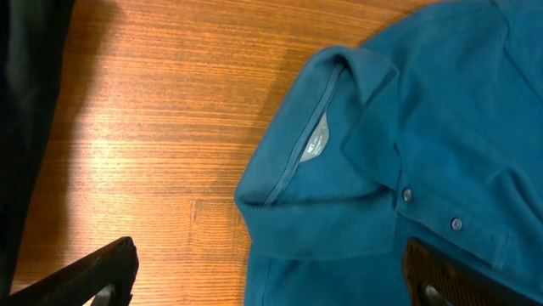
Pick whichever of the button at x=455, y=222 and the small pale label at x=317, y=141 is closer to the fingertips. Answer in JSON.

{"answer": "small pale label"}

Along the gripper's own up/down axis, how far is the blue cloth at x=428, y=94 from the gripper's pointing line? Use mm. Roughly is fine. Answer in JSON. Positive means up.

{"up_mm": 9}

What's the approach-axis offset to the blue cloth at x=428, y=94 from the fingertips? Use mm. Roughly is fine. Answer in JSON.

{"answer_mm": 183}

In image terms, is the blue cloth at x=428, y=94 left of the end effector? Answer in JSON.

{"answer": false}

